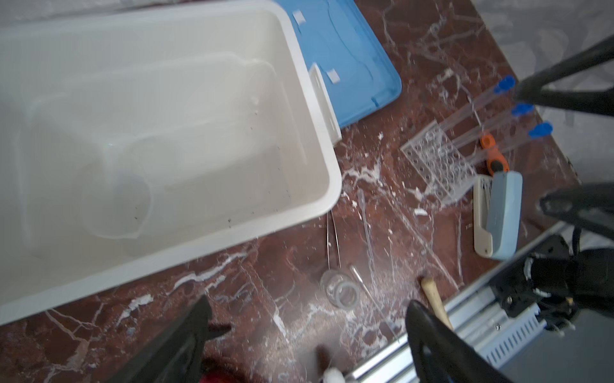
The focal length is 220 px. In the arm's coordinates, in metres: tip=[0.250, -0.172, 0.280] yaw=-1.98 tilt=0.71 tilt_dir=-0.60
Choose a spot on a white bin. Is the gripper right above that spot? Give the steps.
White bin: at (167, 153)
Where the gripper would land: (277, 263)
Offset right in the image ≈ -0.185 m
Offset up in the image ≈ 0.168 m
Image right, in the arm's axes = (cos(yaw), sin(yaw)) = (cos(-1.98), sin(-1.98)) = (-0.398, -0.917)
Image up, in the arm's axes = (-sin(yaw), cos(yaw)) = (0.917, -0.398)
Move = offset right × image right + offset up × image up = -0.185 × (-0.398, -0.917) + 0.168 × (0.917, -0.398) = (0.228, 0.103) m
New position = tip + move = (0.250, -0.172) + (0.228, 0.103) = (0.478, -0.069) m
Length of the move = √(0.228² + 0.103²) = 0.250 m
Lined up (within 0.02 m)? 0.250 ≥ 0.02, so no
